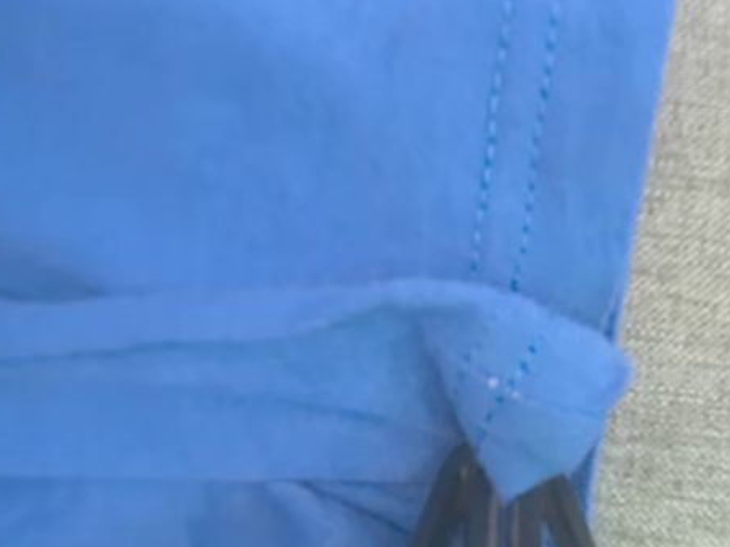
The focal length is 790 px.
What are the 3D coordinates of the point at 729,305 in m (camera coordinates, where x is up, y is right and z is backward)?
(-0.004, 0.046, -0.095)

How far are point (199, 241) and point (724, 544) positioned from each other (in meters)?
0.076

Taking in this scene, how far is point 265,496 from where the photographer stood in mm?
97

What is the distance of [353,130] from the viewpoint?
0.096 meters

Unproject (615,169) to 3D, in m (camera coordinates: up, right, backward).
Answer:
(0.012, 0.029, -0.092)

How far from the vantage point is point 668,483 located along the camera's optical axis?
95mm

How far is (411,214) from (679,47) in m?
0.039

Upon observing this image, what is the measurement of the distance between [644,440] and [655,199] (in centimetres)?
3.0

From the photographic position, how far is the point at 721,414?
94mm

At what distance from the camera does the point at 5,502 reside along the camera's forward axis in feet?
0.336

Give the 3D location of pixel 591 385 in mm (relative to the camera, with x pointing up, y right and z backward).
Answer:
(-12, 25, -86)

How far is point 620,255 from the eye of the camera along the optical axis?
0.301 feet

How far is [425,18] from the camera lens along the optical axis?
9.5cm

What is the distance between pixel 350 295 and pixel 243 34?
0.032m

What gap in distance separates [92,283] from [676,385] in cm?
7.3

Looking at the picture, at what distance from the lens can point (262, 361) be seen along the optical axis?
0.096 m

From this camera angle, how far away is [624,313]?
0.097 m

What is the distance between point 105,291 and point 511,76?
0.054m
